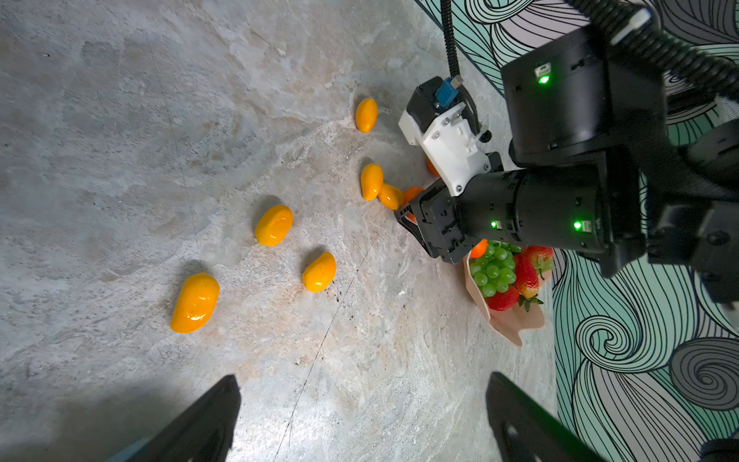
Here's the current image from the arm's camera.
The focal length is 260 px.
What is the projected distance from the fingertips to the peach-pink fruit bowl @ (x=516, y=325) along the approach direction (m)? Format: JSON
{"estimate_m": 0.236}

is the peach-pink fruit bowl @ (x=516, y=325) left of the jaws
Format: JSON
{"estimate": false}

